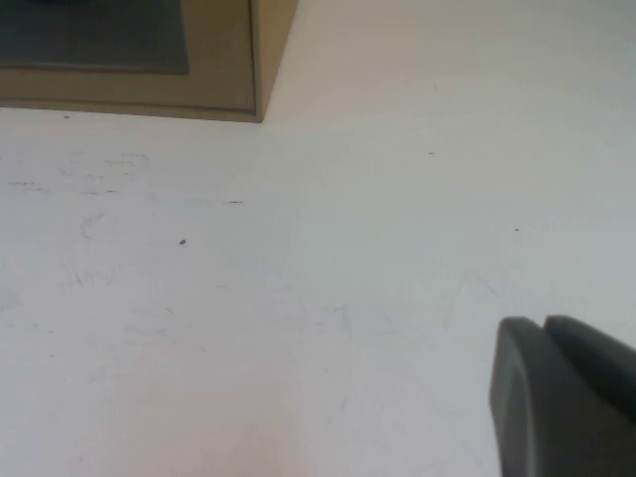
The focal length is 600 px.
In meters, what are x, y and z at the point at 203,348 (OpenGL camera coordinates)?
(-0.051, -0.049, -0.288)

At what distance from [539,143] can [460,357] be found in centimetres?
21.4

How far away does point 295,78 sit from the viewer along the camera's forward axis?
51.2 centimetres

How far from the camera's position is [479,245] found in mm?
346

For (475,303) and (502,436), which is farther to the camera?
(475,303)

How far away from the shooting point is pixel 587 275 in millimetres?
327

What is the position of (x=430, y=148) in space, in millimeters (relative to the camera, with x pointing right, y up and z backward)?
(86, 69, -427)

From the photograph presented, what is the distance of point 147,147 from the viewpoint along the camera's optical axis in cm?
42.6

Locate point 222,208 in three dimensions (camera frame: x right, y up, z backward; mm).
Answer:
(-55, 23, -373)

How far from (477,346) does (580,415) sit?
0.716ft

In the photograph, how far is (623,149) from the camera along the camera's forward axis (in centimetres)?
42.6

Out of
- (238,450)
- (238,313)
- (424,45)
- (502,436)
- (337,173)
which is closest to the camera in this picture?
(502,436)

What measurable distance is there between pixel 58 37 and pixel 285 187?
7.95 inches

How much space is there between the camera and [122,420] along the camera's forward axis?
0.846 ft

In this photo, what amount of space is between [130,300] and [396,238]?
15.2 cm

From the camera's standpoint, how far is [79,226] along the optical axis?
0.358 metres

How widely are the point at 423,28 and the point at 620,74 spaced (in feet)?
0.607

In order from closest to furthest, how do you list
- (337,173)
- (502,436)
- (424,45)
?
1. (502,436)
2. (337,173)
3. (424,45)

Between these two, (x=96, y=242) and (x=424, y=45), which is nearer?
(x=96, y=242)

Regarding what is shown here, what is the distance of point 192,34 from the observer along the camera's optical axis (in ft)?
1.349

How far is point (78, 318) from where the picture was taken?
0.991ft

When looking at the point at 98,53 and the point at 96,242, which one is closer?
the point at 96,242

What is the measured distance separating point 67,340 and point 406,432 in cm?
16.5
